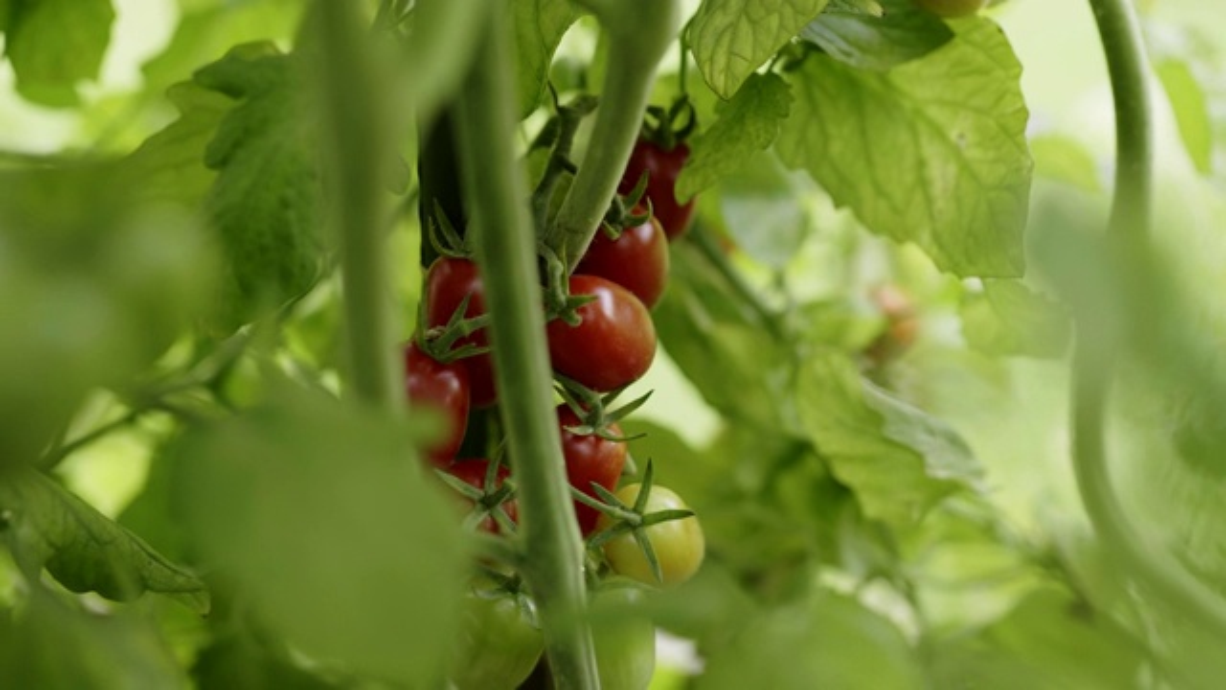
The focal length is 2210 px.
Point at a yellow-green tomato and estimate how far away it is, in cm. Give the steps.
Position in the image: (661, 537)
Opposite edges: (617, 497), (696, 572)
Apparent size = √((696 - 617)² + (572 - 497)²) = 109 px
True size ≈ 3.0 cm
Distance = focal length × true size / apparent size = 2210 × 3.0 / 109 = 60.8 cm
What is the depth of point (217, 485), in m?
0.389
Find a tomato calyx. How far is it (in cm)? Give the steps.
Position in the image: (631, 518)
Opposite edges: (573, 489), (663, 575)
Apparent size = √((663 - 573)² + (575 - 489)²) = 124 px
True size ≈ 3.2 cm
Distance = focal length × true size / apparent size = 2210 × 3.2 / 124 = 57.0 cm
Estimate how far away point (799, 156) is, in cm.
67.6
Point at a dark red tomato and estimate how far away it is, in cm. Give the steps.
Position in the image: (447, 303)
Opposite edges: (443, 257), (487, 405)
Apparent size = √((487 - 443)² + (405 - 257)²) = 154 px
True size ≈ 4.0 cm
Distance = focal length × true size / apparent size = 2210 × 4.0 / 154 = 57.4 cm
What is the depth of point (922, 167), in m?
0.664
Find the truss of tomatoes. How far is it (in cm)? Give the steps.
Position in the image: (573, 357)
Opposite edges: (477, 526), (658, 150)
Apparent size = √((658 - 477)² + (526 - 150)²) = 417 px
True size ≈ 11.0 cm
Distance = focal length × true size / apparent size = 2210 × 11.0 / 417 = 58.3 cm
